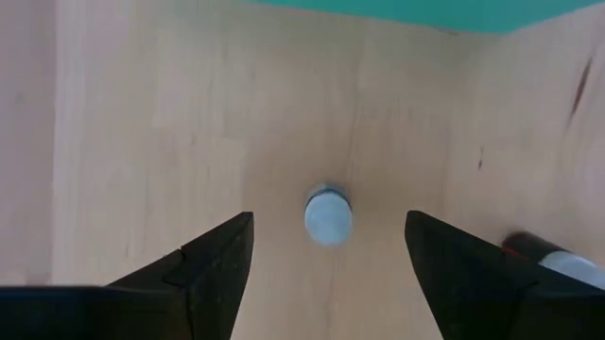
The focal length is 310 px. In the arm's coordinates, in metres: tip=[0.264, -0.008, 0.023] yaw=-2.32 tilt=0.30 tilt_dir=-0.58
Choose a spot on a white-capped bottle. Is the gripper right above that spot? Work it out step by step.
White-capped bottle: pixel (329, 216)
Where the gripper would land: (333, 225)
Offset right in the image: about -0.001 m
Offset up in the image: about 0.003 m
Image right, in the arm's axes = (cos(yaw), sin(yaw)) = (cos(-2.32), sin(-2.32)) = (-0.681, -0.732)
Image up, in the arm's axes = (-sin(yaw), cos(yaw)) = (0.732, -0.681)
Move = offset right * image right + offset up * image up = -0.001 * (-0.681, -0.732) + 0.003 * (0.732, -0.681) = (0.003, -0.001) m
New position = tip + move = (0.264, -0.008) + (0.003, -0.001) = (0.267, -0.009) m
Length of the move = sqrt(0.003^2 + (-0.001)^2) = 0.003 m
Lined up (within 0.02 m)? 0.003 < 0.02, so yes
